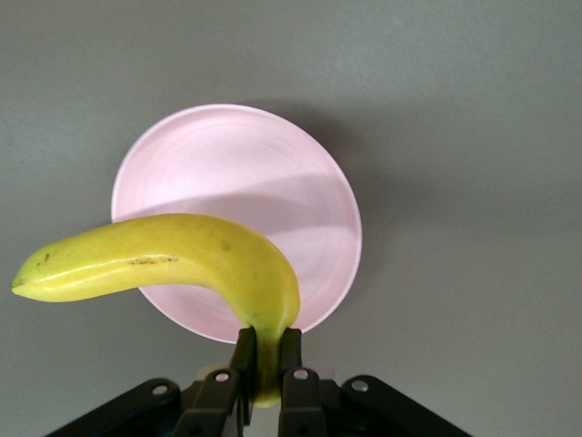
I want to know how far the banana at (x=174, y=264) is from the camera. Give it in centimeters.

Seen from the camera, the banana at (x=174, y=264) lies at a depth of 16.5 cm.

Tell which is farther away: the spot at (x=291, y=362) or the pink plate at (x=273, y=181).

For the spot at (x=291, y=362) versus the pink plate at (x=273, y=181), the deeper object is the pink plate at (x=273, y=181).

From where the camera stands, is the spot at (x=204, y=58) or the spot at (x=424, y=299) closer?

Between the spot at (x=204, y=58) and the spot at (x=424, y=299), the lens is nearest to the spot at (x=204, y=58).

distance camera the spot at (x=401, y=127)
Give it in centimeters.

The camera depth at the spot at (x=401, y=127) is 25.6 cm.

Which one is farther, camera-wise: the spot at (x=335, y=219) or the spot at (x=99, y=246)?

From the camera's viewpoint, the farther of the spot at (x=335, y=219) and the spot at (x=99, y=246) is the spot at (x=335, y=219).

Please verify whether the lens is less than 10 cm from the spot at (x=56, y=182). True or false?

false

